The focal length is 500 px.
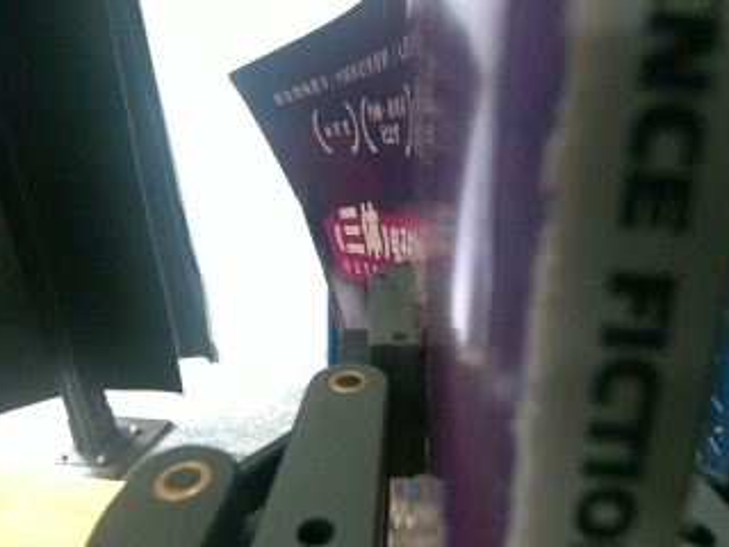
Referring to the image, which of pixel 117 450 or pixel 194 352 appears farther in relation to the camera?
pixel 194 352

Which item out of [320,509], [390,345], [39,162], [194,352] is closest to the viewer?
[320,509]

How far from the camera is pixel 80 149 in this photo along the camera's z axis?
1300 millimetres

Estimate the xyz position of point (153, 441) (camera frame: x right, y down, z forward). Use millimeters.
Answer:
(-642, 512, 1546)

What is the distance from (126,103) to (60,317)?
613 mm

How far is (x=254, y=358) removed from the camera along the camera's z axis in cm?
202.9

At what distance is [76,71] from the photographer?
4.084 ft

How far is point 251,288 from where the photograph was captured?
1912 millimetres

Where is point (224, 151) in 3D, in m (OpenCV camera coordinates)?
(-0.484, -0.425, 1.750)

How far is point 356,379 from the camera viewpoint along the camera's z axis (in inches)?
3.14

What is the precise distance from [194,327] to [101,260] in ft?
1.945

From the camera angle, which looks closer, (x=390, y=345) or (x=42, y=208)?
(x=390, y=345)

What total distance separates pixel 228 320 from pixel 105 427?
579mm

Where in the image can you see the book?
(502, 229)

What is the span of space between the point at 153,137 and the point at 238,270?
0.538 meters

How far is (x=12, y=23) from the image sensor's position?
47.60 inches

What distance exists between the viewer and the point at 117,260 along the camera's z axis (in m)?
1.405

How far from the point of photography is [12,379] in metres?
1.411
